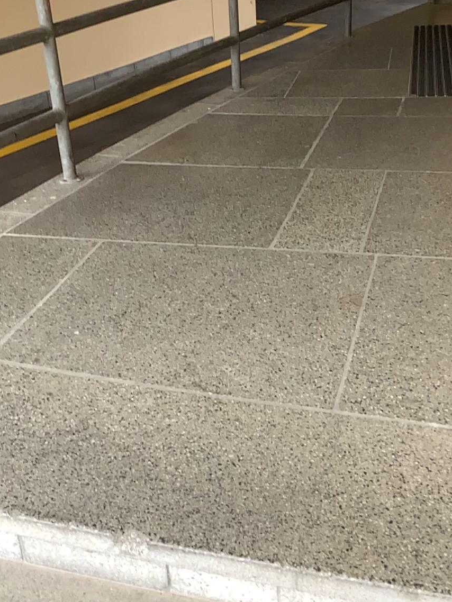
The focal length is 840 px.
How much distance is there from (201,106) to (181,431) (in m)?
2.29

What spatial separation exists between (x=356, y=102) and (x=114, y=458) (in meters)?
2.49

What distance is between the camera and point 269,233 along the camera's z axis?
7.65 ft

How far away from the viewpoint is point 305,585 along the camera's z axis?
1235 mm

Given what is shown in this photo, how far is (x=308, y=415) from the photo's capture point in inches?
60.3

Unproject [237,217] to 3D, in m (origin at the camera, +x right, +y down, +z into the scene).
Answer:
(0.03, -0.24, 2.45)

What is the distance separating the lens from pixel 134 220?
2.47 meters

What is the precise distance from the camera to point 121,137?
125 inches

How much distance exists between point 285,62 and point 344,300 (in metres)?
2.63

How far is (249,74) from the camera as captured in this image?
399 cm

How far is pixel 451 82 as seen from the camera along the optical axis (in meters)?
3.78

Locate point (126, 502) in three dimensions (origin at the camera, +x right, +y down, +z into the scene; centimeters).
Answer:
(-16, 32, 135)

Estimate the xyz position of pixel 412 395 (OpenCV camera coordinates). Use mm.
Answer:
(351, 178, 1571)

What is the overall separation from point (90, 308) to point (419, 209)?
1029 mm

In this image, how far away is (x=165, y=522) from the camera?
131 centimetres

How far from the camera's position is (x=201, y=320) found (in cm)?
190
